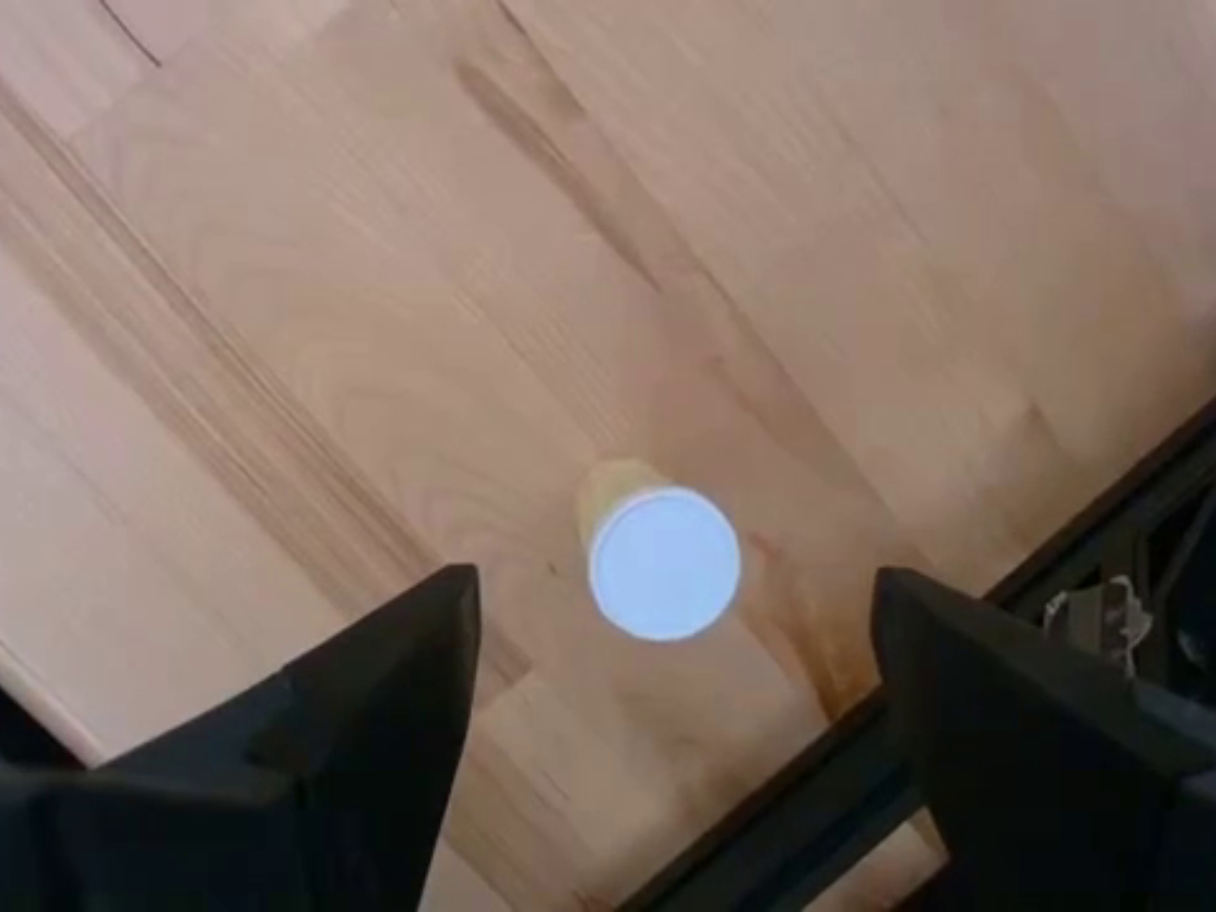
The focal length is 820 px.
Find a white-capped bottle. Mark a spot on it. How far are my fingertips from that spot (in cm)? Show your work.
Where the fingertips would meet: pixel (691, 597), depth ≈ 10.9 cm
White-capped bottle: pixel (659, 558), depth ≈ 13.4 cm
Forward = object depth - fingertip depth = 13.4 - 10.9 = 2.5 cm
Right of the fingertips ≈ -0.3 cm
Down from the fingertips ≈ -0.2 cm
Straight-line distance = √(forward² + right² + down²) = √(2.5² + (-0.3)² + (-0.2)²) = 2.5 cm
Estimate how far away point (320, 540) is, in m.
0.192
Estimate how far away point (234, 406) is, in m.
0.186
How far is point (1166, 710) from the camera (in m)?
0.067
